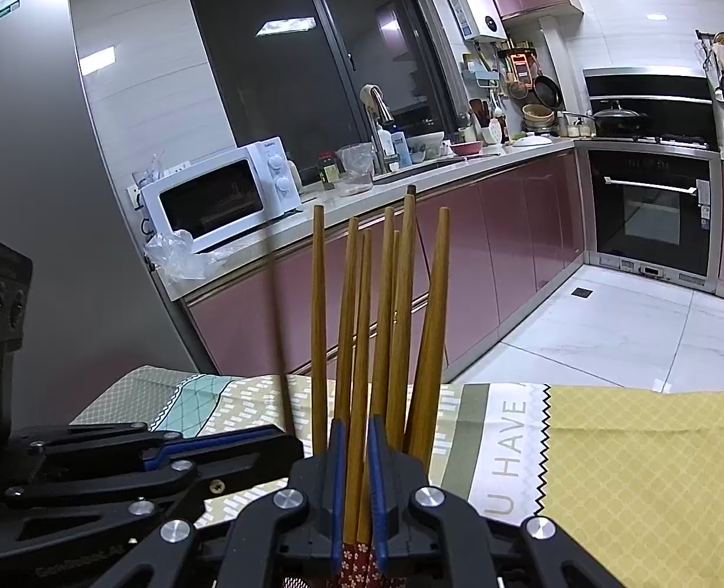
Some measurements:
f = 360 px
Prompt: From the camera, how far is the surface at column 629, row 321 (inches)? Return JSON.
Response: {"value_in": 54.3}

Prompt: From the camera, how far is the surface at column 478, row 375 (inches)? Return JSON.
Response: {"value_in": 54.7}

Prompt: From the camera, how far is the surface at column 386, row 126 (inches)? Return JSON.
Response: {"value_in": 63.8}

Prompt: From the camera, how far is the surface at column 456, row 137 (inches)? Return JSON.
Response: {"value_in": 79.6}

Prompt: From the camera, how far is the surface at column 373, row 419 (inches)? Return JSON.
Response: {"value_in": 4.4}

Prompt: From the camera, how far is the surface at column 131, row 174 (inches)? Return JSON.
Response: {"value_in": 42.3}

